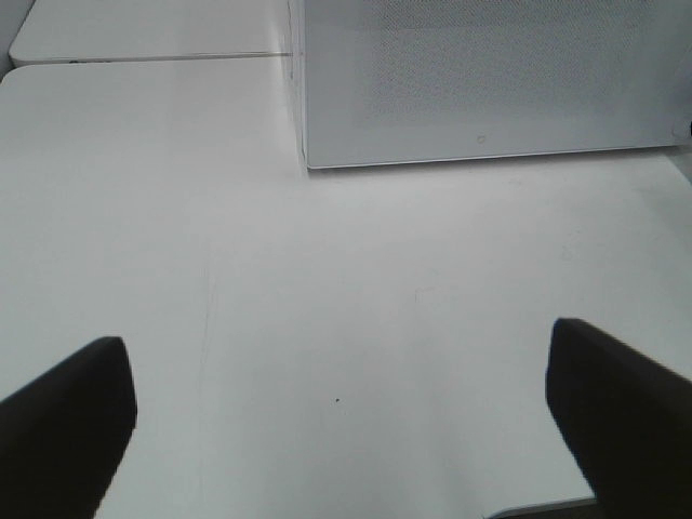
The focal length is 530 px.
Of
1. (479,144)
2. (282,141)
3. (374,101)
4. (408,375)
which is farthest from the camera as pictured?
(282,141)

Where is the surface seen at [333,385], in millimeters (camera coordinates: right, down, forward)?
(-8, 111, 396)

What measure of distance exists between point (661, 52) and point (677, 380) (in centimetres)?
49.2

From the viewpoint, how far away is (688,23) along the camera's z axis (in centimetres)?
46.4

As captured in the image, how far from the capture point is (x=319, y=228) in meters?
0.50

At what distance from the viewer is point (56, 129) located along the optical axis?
595 millimetres

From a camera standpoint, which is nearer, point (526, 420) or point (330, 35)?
point (526, 420)

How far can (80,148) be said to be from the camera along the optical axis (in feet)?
1.88

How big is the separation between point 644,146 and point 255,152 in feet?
1.36

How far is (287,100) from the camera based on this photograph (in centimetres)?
64.4

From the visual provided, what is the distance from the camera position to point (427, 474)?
0.36m

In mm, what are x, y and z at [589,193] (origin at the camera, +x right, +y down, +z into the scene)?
(249, -44, 545)

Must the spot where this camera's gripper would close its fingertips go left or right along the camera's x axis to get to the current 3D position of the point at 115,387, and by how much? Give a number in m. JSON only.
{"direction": "left", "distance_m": 0.047}

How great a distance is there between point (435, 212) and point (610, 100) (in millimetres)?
199

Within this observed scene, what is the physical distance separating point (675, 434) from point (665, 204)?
534 mm

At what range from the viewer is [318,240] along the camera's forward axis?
49.3 centimetres

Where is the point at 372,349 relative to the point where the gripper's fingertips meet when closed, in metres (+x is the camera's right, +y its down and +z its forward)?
(0.022, 0.057, 0.297)

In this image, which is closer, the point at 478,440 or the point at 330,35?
the point at 478,440

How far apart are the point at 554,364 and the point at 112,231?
1.499ft

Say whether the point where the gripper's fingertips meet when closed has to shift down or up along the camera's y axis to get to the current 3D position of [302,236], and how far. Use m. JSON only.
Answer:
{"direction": "up", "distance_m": 0.031}

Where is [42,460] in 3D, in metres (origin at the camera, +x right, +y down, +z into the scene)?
(-0.049, 0.036, 0.087)

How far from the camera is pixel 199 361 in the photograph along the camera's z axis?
1.336ft

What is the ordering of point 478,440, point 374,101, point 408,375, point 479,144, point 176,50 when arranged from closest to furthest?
point 478,440 < point 408,375 < point 374,101 < point 479,144 < point 176,50

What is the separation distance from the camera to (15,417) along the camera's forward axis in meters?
0.09

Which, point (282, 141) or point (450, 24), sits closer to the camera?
point (450, 24)

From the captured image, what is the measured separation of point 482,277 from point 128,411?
1.277 ft

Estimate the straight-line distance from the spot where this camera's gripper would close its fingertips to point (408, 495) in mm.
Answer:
267
